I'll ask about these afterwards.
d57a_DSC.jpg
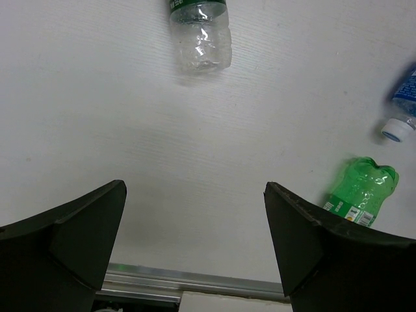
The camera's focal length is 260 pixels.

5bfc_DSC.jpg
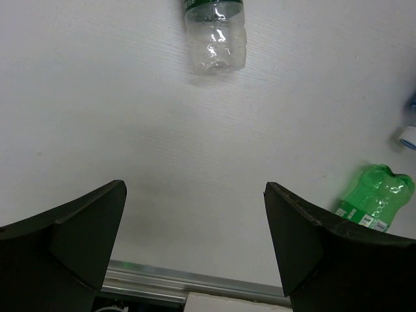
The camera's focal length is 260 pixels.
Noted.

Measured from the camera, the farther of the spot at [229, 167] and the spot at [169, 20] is the spot at [229, 167].
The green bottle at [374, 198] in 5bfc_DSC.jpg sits 32.2 cm from the camera.
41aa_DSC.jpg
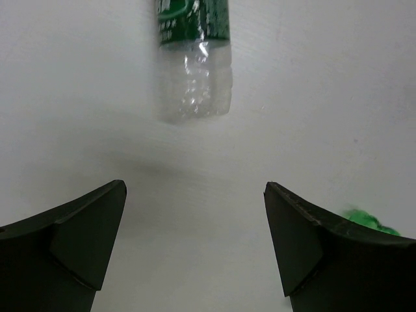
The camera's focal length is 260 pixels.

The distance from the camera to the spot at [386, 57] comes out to 28.7 cm.
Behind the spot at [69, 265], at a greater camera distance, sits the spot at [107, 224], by 3.5 cm.
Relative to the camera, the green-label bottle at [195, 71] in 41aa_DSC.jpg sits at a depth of 25.5 cm.
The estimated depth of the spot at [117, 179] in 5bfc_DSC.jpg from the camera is 32.9 cm.
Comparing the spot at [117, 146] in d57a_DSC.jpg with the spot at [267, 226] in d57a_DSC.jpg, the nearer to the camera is the spot at [117, 146] in d57a_DSC.jpg.
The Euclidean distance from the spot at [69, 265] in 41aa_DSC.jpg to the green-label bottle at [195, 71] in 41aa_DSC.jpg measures 21.0 cm.
